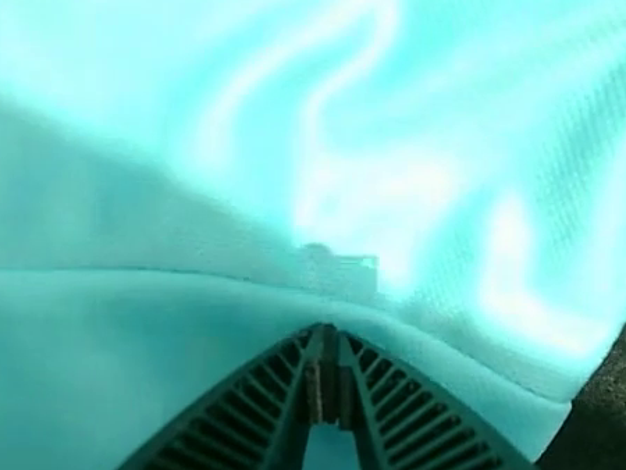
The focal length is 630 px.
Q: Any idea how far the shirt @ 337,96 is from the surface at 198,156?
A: about 3.1 cm
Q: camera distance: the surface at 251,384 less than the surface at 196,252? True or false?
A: true
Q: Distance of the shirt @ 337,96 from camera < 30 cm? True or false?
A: true
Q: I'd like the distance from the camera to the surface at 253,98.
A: about 13.0 cm
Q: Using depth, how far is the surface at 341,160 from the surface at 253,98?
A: about 2.2 cm
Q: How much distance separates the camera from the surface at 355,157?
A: about 13.0 cm
